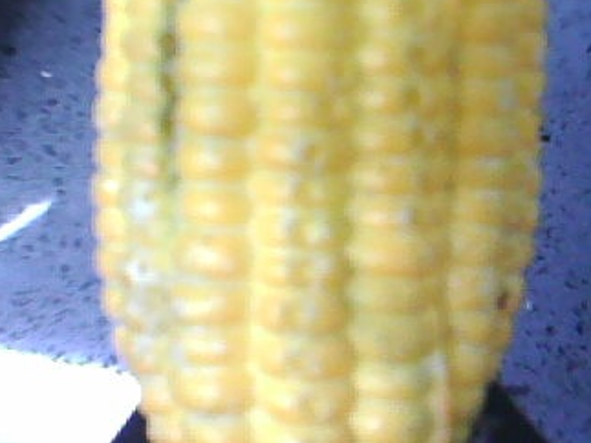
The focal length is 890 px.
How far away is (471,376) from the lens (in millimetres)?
85

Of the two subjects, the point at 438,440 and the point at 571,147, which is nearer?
the point at 438,440

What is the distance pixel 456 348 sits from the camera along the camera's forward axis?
0.085 metres

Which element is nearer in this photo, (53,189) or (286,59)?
(286,59)

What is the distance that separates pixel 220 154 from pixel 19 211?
7.25 inches

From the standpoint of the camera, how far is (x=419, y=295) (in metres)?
0.082

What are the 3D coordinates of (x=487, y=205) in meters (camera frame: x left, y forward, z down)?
(-0.018, 0.085, -0.001)

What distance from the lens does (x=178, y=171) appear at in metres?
0.082

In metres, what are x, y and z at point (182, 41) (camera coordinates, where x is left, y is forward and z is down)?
(0.010, 0.081, -0.016)

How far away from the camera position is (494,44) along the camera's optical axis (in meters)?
0.083

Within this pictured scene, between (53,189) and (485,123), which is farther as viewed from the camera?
(53,189)

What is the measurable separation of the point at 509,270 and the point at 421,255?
0.011m

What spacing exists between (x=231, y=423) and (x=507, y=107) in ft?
0.128

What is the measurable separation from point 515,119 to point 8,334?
0.197 metres

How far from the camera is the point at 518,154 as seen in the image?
0.086m

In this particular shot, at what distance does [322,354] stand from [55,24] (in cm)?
19.8

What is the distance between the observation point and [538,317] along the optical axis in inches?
9.30

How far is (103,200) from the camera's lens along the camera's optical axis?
0.089m

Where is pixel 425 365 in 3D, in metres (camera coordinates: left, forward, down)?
(-0.012, 0.082, 0.013)

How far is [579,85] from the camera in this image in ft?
0.779
